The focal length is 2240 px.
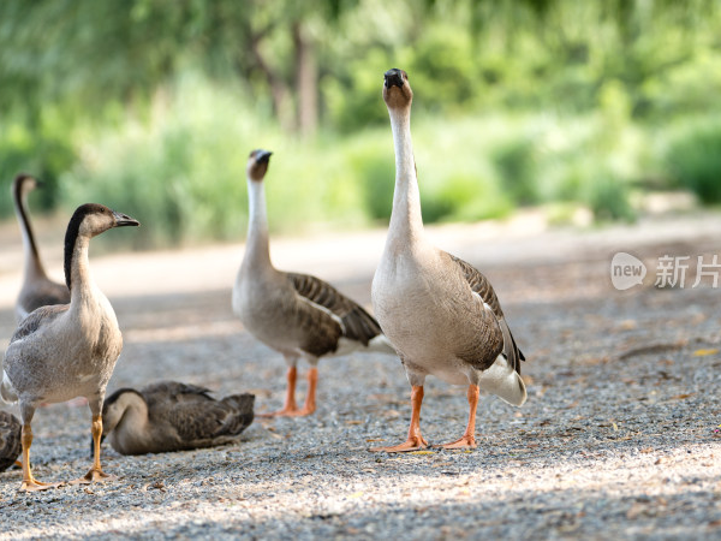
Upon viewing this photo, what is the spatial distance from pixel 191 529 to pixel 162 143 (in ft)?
107

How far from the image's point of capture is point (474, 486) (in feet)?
29.0

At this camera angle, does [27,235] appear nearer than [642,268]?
Yes

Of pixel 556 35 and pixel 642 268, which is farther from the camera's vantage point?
pixel 556 35

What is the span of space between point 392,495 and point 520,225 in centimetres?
3293

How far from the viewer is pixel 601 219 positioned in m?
37.5

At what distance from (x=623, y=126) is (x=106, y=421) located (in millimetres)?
42675

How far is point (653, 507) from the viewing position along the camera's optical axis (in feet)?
25.0

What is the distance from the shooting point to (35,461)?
1228cm

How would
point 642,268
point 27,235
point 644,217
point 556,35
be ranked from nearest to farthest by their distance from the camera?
point 27,235, point 642,268, point 556,35, point 644,217

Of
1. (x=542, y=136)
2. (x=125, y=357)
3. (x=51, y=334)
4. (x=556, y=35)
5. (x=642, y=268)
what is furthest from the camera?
(x=542, y=136)

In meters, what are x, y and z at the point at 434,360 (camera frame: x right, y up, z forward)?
(0.35, -0.42, 10.55)

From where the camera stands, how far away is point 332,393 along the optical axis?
15.3 m

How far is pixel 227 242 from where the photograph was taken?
40.4m

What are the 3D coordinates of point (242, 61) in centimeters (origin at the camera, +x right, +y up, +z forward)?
(-335, 589, 6344)

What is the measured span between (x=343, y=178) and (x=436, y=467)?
1436 inches

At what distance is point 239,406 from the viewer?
40.4 feet

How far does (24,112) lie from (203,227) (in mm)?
3724

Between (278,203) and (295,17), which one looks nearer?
(295,17)

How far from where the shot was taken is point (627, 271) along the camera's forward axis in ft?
82.9

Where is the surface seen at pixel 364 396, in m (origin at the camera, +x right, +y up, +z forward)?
(0.03, -0.83, 14.88)

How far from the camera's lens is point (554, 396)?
1340 centimetres

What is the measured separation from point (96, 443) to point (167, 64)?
24.7 m
